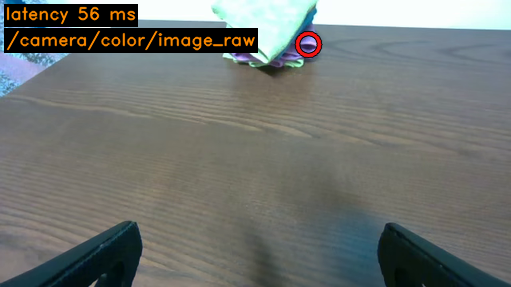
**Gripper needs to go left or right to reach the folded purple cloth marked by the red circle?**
right

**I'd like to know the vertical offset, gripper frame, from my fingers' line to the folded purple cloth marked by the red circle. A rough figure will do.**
3 centimetres up

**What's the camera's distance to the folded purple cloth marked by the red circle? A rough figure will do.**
42 centimetres

